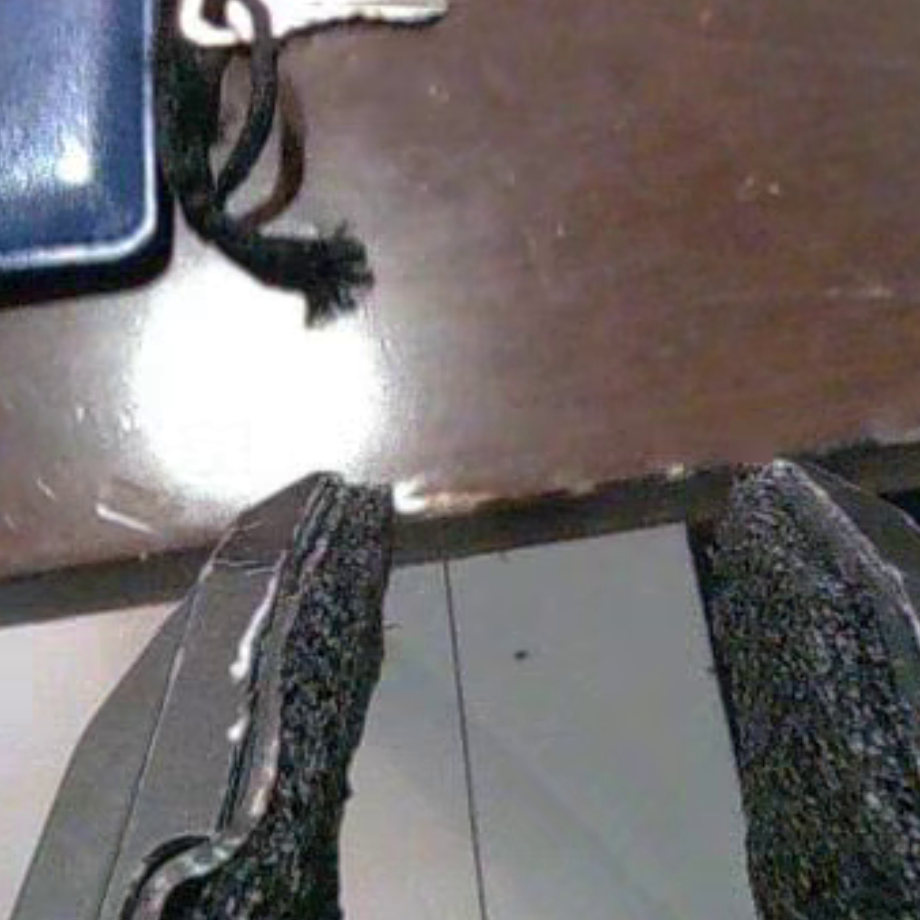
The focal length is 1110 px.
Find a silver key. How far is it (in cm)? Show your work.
Pixel: (300, 6)
Edges: (183, 2), (447, 2)
Size in the image = 447 - 183 = 264 px
Physical size ~ 4.9 cm
Depth = focal length * physical size / size in the image = 1110 * 4.9 / 264 = 20.6 cm
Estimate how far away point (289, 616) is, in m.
0.08
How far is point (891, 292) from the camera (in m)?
0.17
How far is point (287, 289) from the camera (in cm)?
17.6
